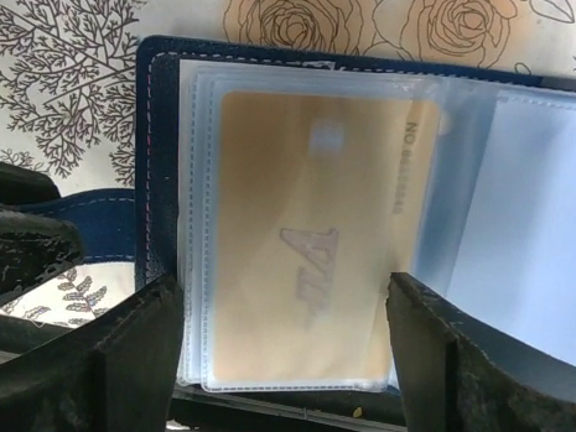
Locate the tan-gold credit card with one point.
(x=304, y=238)
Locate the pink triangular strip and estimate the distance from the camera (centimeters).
no pink triangular strip visible
